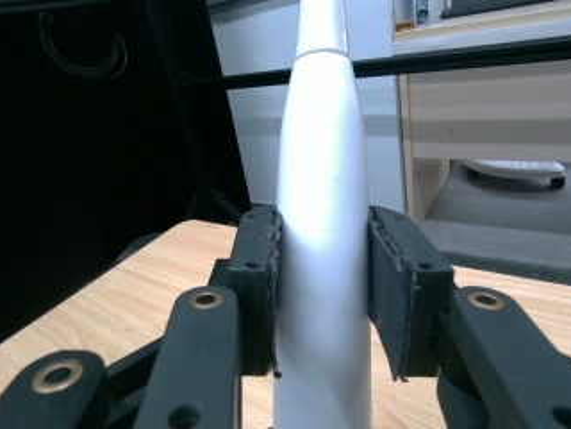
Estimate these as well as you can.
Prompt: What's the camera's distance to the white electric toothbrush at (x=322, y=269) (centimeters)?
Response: 9.4 centimeters.

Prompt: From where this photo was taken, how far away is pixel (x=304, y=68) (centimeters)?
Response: 11.8 centimeters.

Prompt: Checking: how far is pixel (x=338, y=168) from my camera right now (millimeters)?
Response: 98 millimeters.

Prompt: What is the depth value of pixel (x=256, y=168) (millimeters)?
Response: 1684 millimeters.

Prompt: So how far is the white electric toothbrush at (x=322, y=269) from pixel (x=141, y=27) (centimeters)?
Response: 135.6 centimeters.

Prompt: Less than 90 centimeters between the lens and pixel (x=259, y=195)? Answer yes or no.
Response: No.

